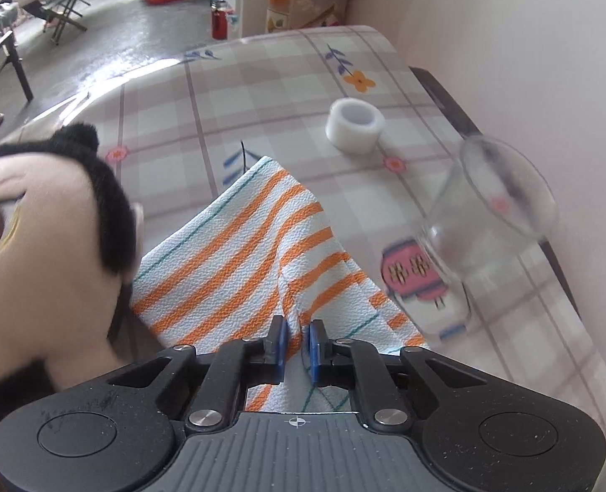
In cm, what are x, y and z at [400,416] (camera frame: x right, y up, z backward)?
(2.2, -3.8, -6.0)

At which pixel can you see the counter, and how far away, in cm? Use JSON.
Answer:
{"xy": [255, 82], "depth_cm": 27.2}

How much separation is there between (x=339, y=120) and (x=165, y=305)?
18.1 cm

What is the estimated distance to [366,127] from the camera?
8.97 inches

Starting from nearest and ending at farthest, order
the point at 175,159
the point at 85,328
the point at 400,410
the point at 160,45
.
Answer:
the point at 400,410 → the point at 85,328 → the point at 175,159 → the point at 160,45

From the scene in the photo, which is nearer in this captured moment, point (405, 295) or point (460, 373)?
point (460, 373)

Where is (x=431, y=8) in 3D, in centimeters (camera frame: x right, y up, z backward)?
(23.7, 43.9, -42.1)

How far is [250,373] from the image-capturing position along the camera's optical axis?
3.59 inches

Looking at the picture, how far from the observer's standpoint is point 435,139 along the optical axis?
0.27 m

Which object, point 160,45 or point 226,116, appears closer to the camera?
point 226,116

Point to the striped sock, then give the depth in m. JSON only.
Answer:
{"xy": [255, 245], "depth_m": 0.171}

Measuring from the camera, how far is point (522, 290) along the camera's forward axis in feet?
0.65

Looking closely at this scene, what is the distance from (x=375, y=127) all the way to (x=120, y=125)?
222mm

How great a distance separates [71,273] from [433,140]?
11.65 inches

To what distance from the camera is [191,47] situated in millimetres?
1100

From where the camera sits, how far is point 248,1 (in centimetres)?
69.7

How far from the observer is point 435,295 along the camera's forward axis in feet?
0.62

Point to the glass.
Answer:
[485,220]

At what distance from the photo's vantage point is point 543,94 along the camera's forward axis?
0.30 meters

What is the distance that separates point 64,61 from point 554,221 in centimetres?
189.9
